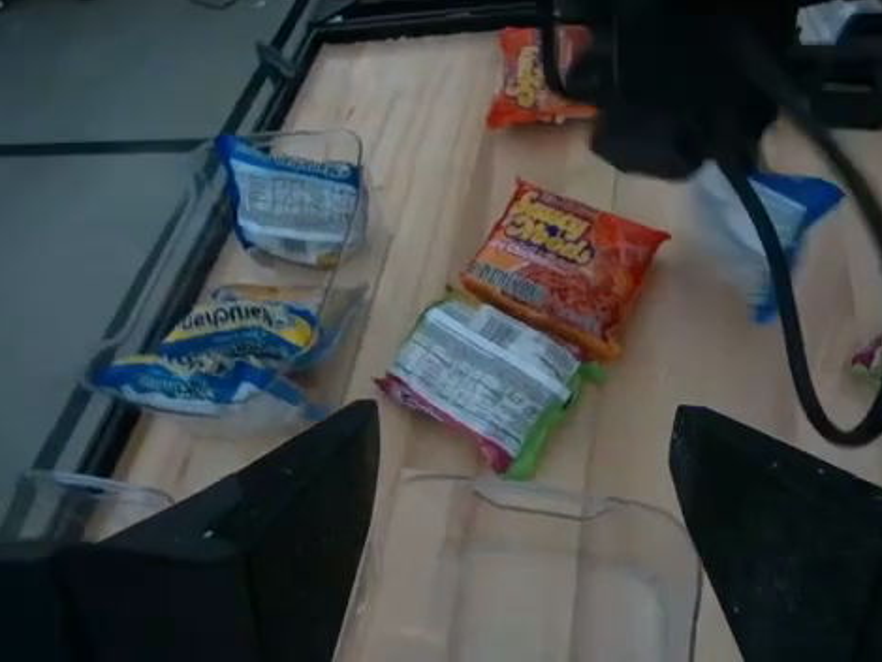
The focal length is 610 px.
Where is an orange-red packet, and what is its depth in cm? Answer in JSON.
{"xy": [561, 264], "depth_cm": 48.3}
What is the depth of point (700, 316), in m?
0.478
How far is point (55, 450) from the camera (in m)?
1.768
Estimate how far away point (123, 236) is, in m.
2.231
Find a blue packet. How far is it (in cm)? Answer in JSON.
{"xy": [298, 194], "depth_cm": 54.2}
